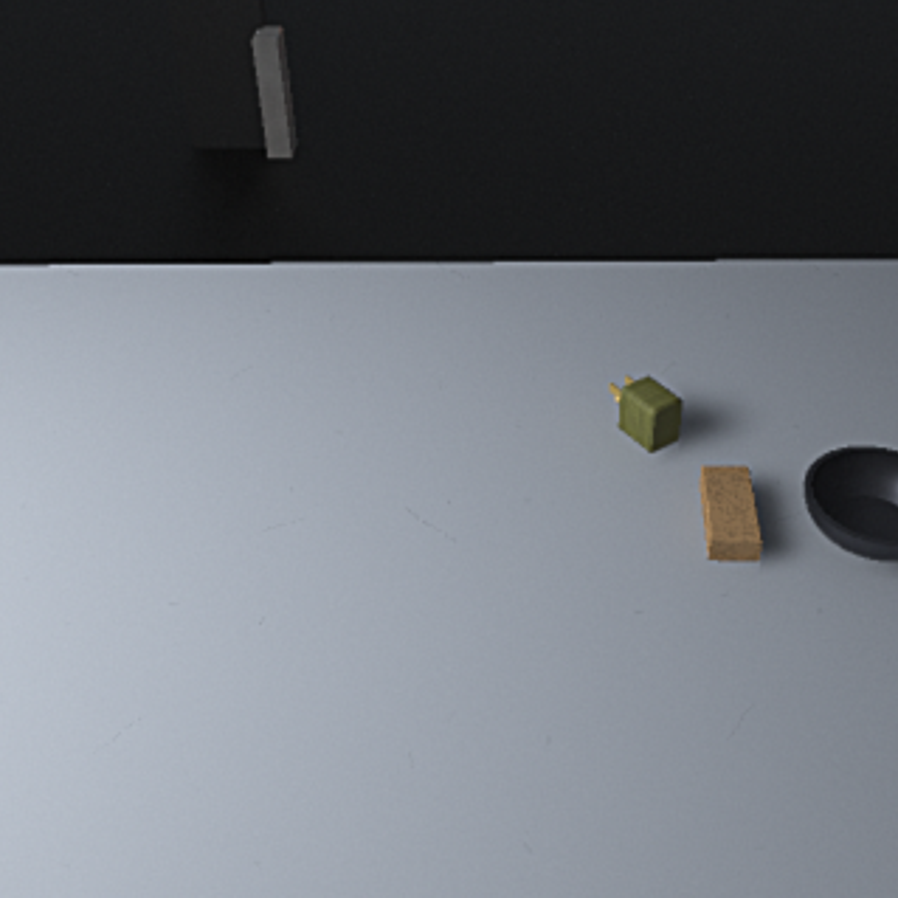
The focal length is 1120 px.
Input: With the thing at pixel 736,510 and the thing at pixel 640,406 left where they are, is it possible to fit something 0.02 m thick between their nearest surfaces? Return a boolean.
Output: true
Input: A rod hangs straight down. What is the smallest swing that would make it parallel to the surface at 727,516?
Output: approx. 90°
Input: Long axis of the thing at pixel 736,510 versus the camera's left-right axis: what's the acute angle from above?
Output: approx. 84°
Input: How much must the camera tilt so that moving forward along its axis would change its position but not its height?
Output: approx. 39°
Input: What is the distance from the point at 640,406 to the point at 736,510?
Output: approx. 0.09 m
